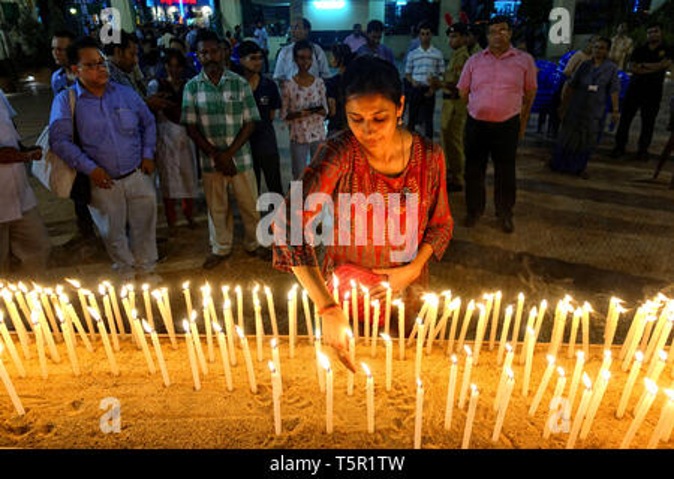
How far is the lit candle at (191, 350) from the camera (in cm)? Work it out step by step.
Edge pixels: (185, 319), (198, 390)
True size: about 27.8 cm
Size in pixels = sqrt((198 - 185)^2 + (390 - 319)^2) = 72 px
Focal length: about 470 px
Distance = focal length * true size / size in pixels = 470 * 27.8 / 72 = 181.5 cm
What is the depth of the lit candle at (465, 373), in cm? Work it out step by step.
Edge pixels: (468, 345), (462, 408)
True size: about 22.0 cm
Size in pixels = sqrt((468 - 462)^2 + (408 - 345)^2) = 63 px
Distance = focal length * true size / size in pixels = 470 * 22.0 / 63 = 164.1 cm
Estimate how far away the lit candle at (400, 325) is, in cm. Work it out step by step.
Edge pixels: (398, 298), (404, 359)
True size: about 24.4 cm
Size in pixels = sqrt((404 - 398)^2 + (359 - 298)^2) = 61 px
Distance = focal length * true size / size in pixels = 470 * 24.4 / 61 = 188.0 cm
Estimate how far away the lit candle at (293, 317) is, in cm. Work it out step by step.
Edge pixels: (292, 285), (292, 357)
True size: about 29.2 cm
Size in pixels = 357 - 285 = 72 px
Distance = focal length * true size / size in pixels = 470 * 29.2 / 72 = 190.6 cm
